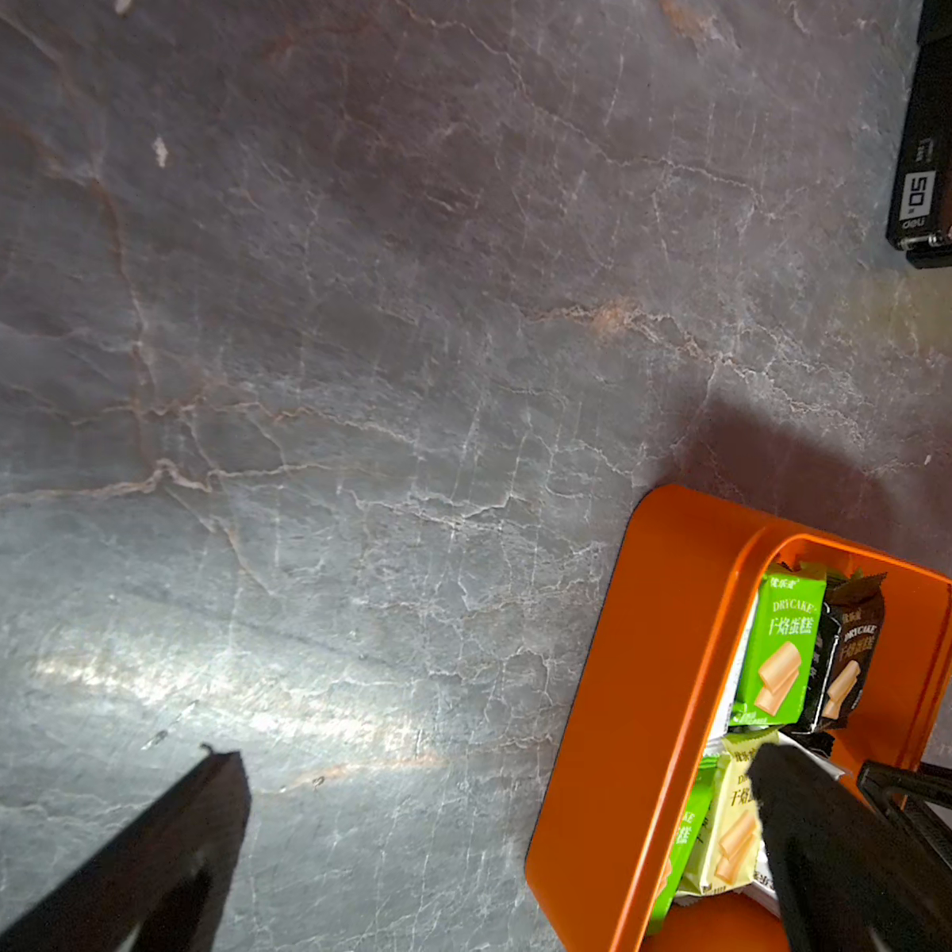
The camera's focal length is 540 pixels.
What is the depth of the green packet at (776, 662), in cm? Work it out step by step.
Real size ≈ 7.0 cm
Opposite edges: (762, 726), (799, 568)
Apparent size = √((799 − 762)² + (726 − 568)²) = 162 px
Distance = focal length × real size / apparent size = 540 × 7.0 / 162 = 23.3 cm
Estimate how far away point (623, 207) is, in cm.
19.2
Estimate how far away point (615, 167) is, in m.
0.187
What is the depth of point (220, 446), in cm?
14.5
